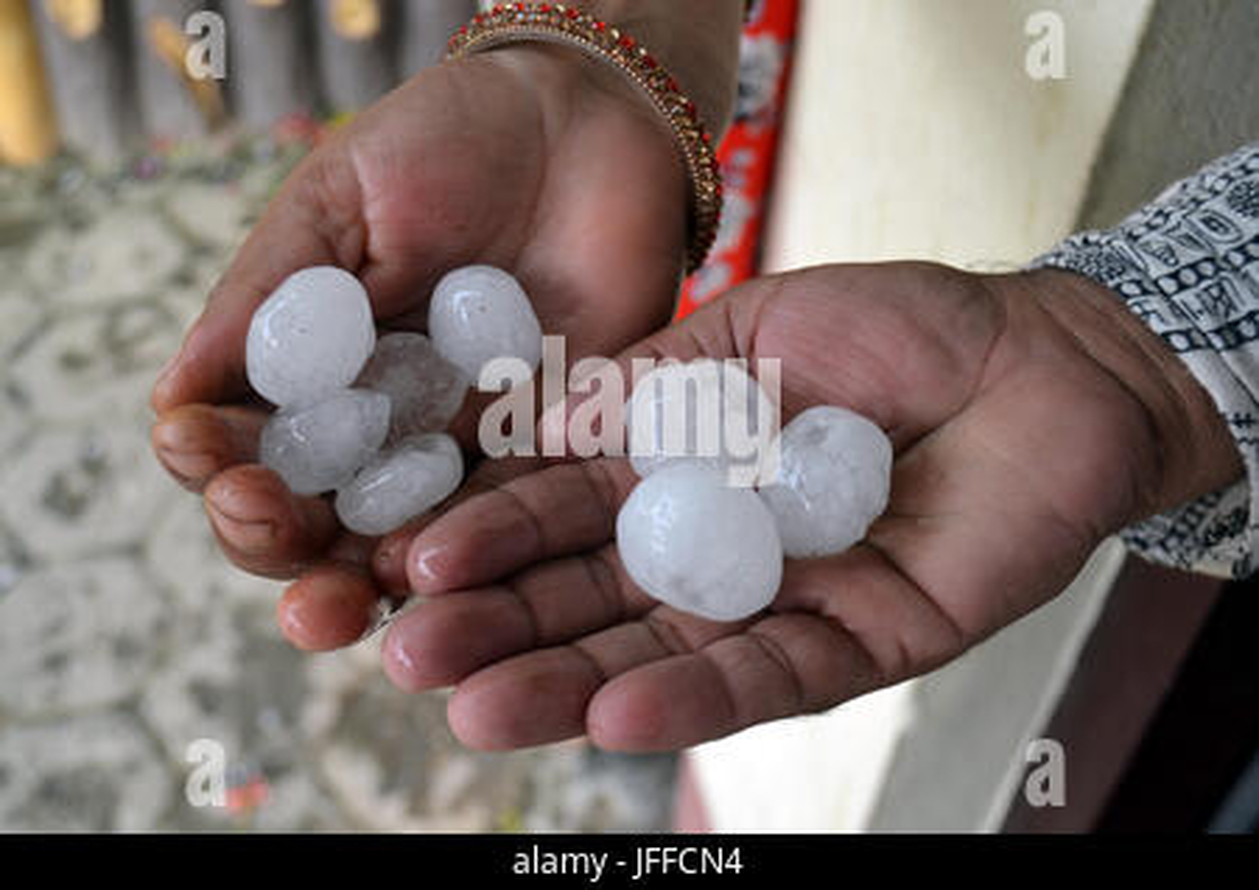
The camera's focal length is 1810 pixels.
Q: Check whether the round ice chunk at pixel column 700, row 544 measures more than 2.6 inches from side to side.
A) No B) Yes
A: A) No
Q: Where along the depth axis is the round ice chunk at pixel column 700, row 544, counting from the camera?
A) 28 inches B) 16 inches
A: B) 16 inches
